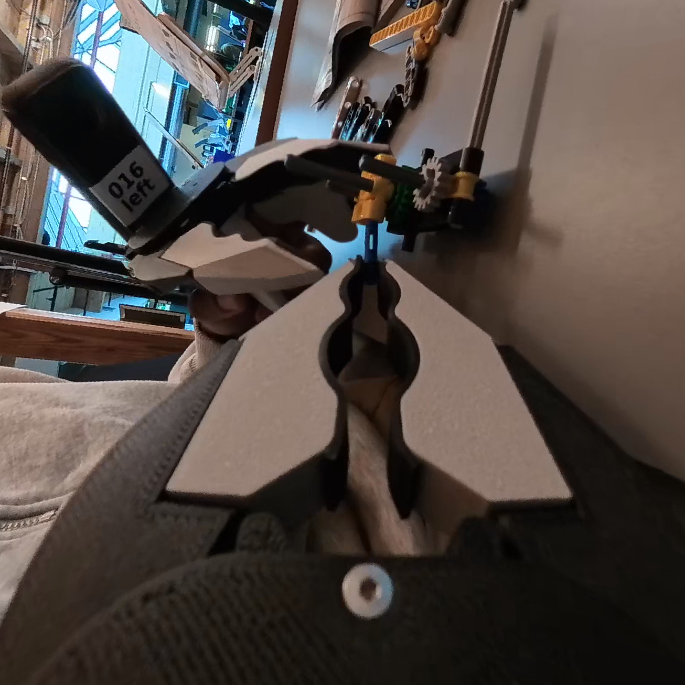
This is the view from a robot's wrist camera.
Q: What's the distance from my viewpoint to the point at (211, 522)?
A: It's 0.065 meters away.
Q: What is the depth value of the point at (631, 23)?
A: 0.088 meters or so.
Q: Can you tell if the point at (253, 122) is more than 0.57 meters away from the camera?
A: yep
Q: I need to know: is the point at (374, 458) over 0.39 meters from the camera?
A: nope
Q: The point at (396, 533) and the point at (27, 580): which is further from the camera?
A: The point at (396, 533) is further.
